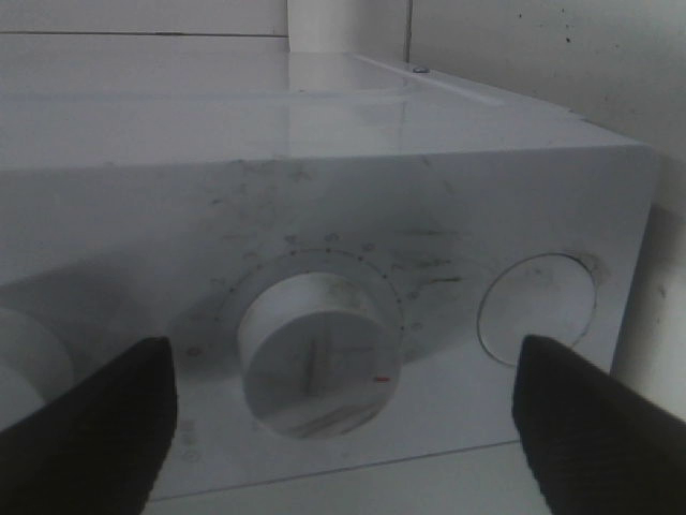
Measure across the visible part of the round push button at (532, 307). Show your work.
Physical size ≈ 3.5 cm
Endpoints: (477, 327), (595, 285)
Apparent size = sqrt((595 - 477)^2 + (327 - 285)^2) = 125 px
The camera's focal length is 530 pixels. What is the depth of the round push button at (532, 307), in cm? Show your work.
Depth = focal length * physical size / apparent size = 530 * 3.5 / 125 = 14.8 cm
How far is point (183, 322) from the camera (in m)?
0.13
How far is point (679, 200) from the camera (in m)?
0.15
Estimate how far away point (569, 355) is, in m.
0.10
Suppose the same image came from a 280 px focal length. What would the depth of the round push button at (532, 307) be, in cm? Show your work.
Depth = focal length * physical size / apparent size = 280 * 3.5 / 125 = 7.8 cm
